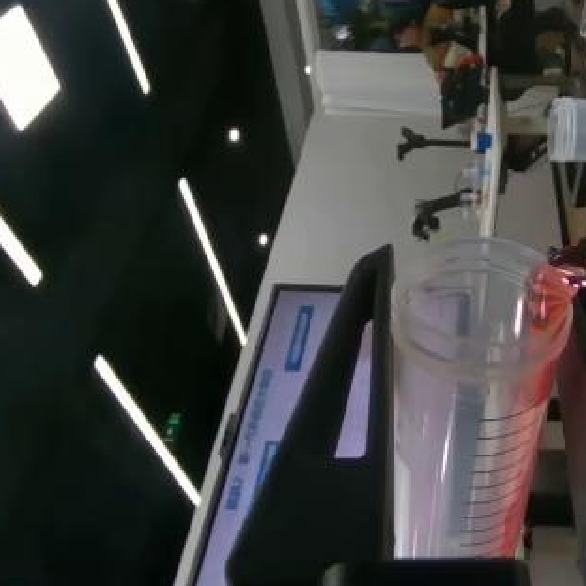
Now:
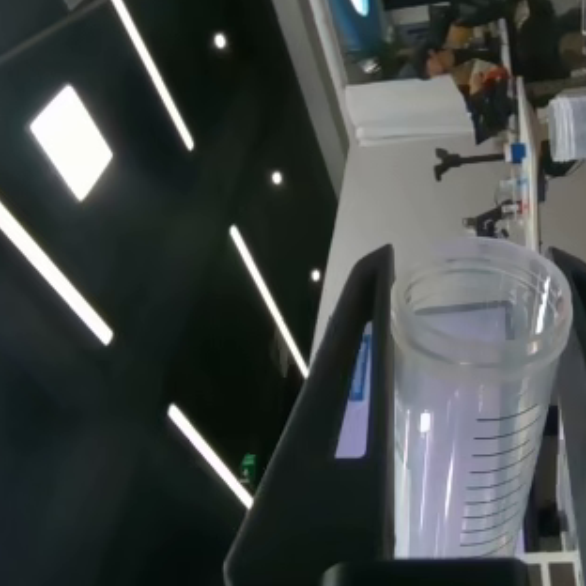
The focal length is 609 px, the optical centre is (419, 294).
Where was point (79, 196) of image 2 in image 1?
[19, 126]
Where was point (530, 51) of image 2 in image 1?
[507, 43]
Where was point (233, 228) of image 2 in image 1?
[183, 181]
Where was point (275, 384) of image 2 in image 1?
[209, 345]
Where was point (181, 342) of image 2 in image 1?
[115, 293]
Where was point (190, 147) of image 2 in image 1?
[146, 91]
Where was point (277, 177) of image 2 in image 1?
[234, 134]
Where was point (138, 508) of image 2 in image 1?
[52, 459]
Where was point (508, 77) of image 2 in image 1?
[482, 66]
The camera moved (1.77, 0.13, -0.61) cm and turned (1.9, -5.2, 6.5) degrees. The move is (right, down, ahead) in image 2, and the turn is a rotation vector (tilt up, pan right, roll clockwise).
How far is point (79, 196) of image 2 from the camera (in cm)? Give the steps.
In image 1: (19, 126)
Lens distortion: small
Corrected for the turn = (19, 126) rotated by (-1.9, 5.2, -6.5) degrees = (82, 196)
Disparity in x = 82 - 79 = 3 px, too small to triangulate
Depth by eye ≈ 417.0 cm
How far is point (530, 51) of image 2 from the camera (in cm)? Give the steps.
In image 1: (507, 43)
Lens distortion: small
Corrected for the turn = (507, 43) rotated by (-1.9, 5.2, -6.5) degrees = (534, 51)
Disparity in x = 534 - 530 = 4 px, too small to triangulate
Depth by eye ≈ 365.1 cm
